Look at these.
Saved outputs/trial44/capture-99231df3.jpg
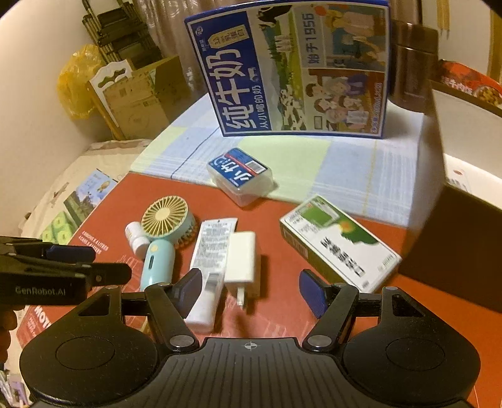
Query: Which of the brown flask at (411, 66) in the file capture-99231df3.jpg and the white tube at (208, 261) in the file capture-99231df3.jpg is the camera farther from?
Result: the brown flask
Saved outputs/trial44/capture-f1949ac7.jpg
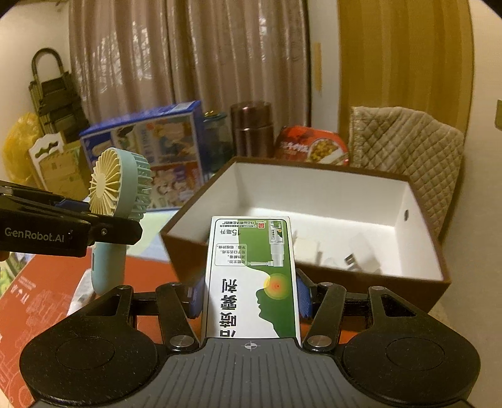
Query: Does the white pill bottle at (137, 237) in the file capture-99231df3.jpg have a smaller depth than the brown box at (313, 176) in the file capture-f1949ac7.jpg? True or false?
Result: true
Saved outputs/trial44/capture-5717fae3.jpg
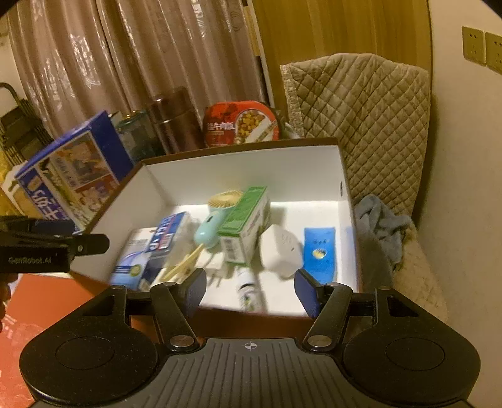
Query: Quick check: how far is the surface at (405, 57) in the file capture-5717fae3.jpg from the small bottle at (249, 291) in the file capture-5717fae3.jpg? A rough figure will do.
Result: approximately 0.70 m
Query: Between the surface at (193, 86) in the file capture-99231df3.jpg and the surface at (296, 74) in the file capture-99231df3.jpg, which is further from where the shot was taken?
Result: the surface at (193, 86) in the file capture-99231df3.jpg
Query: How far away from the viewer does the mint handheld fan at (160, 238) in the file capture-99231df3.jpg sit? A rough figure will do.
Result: approximately 0.25 m
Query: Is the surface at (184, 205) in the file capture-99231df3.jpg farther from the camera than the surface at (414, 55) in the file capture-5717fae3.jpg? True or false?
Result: false
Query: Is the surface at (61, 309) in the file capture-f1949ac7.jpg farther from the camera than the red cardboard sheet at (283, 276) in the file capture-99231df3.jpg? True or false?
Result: true
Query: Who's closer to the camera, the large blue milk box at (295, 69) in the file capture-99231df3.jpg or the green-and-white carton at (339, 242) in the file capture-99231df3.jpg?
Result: the green-and-white carton
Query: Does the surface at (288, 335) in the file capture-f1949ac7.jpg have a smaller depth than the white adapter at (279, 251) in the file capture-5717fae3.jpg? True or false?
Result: true
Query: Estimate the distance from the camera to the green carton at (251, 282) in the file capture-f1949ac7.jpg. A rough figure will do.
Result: approximately 0.12 m
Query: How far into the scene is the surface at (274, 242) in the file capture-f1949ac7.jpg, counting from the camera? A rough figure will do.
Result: approximately 0.13 m
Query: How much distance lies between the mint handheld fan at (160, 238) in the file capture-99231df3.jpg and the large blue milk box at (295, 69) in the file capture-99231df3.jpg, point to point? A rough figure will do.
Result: approximately 0.28 m
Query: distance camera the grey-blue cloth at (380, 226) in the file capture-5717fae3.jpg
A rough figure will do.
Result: approximately 0.58 m
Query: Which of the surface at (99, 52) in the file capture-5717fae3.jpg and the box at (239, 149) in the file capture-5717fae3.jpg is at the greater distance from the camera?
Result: the surface at (99, 52) in the file capture-5717fae3.jpg
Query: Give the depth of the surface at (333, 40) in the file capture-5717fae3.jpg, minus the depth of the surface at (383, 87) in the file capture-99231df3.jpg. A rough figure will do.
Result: 0.18 m
